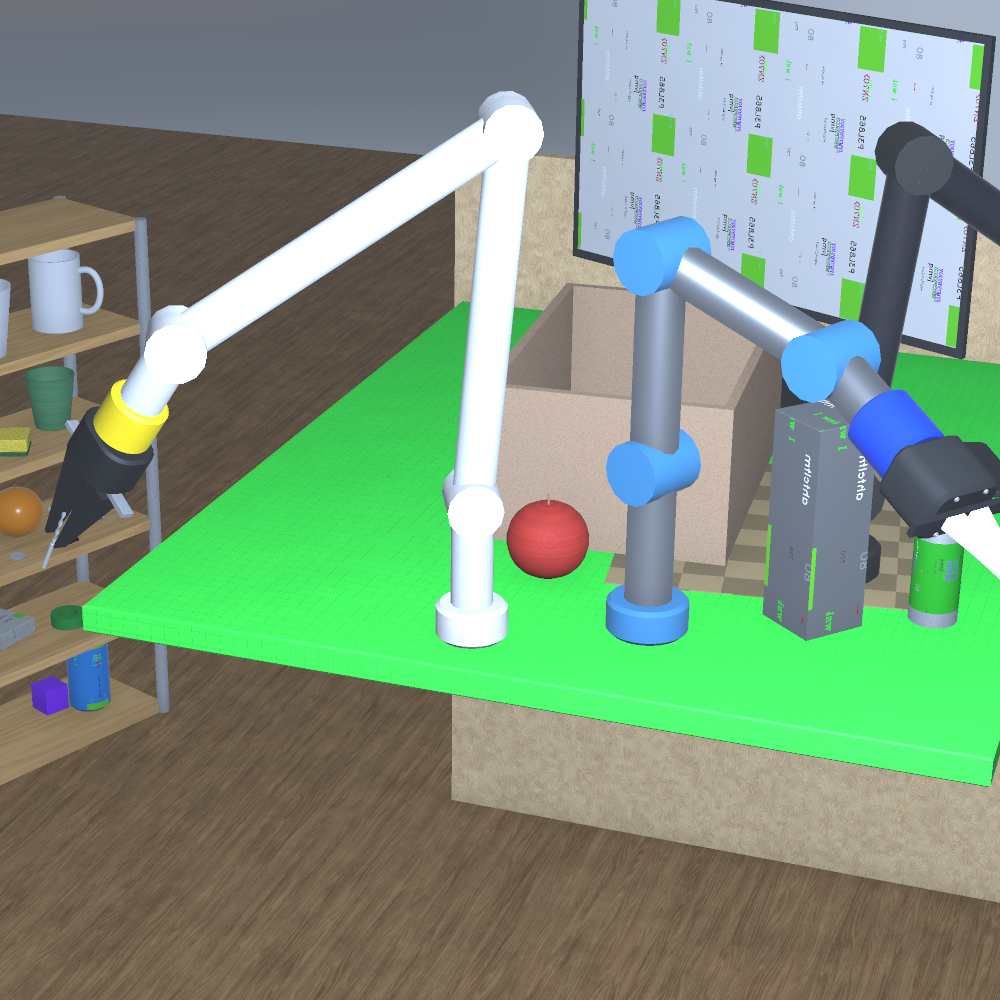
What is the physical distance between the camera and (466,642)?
7.007 ft

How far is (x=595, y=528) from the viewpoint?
2349mm

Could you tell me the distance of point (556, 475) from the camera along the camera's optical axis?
2.338m

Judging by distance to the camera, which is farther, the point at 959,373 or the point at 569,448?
the point at 959,373

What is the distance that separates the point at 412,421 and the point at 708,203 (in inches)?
18.36

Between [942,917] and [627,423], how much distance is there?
3.983ft

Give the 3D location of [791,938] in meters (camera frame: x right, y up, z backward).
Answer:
(0.403, -0.606, -3.131)

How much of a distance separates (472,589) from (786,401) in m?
0.768

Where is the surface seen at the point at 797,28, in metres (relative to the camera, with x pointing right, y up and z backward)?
(0.348, 0.552, -2.651)

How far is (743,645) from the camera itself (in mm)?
2157

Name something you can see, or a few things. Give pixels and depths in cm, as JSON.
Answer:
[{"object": "monitor", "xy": [777, 144], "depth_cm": 271.6}]

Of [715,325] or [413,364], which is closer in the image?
[715,325]

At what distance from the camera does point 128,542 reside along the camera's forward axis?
4.373m

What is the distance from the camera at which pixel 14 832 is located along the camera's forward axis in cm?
336.5

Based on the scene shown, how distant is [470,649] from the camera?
2.141 metres

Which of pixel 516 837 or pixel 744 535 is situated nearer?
pixel 744 535

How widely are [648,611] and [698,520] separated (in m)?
0.203

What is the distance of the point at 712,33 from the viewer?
2738 mm
